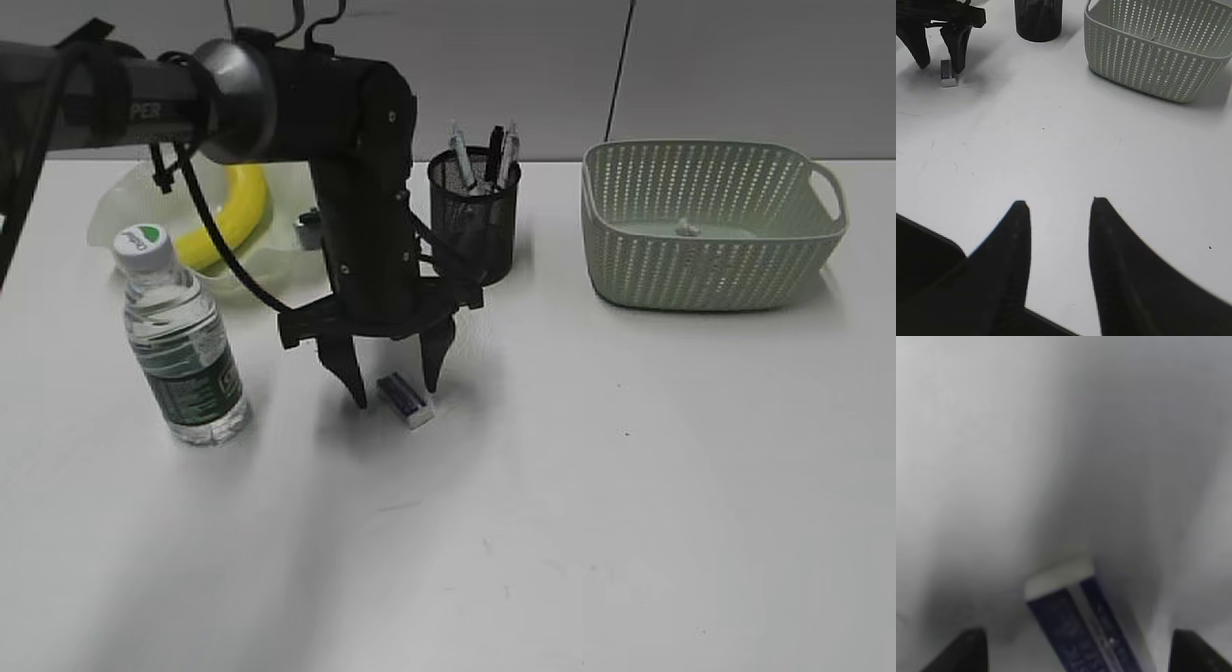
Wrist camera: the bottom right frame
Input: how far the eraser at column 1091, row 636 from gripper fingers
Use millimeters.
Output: 7 millimeters.
